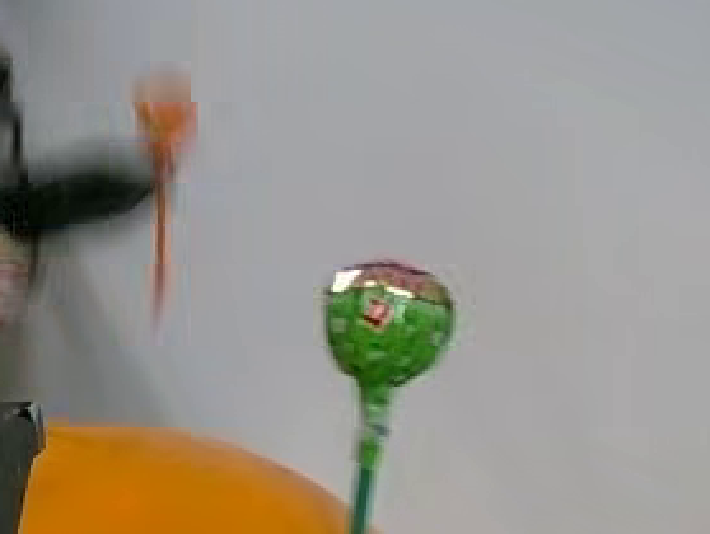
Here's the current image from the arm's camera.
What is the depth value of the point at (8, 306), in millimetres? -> 188 millimetres
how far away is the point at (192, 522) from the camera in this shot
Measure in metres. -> 0.214 metres
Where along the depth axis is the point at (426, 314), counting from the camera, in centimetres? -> 20.3 centimetres
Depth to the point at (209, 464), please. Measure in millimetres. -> 250 millimetres
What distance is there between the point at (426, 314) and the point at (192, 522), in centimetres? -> 6.8 centimetres
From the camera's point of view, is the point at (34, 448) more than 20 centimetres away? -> no
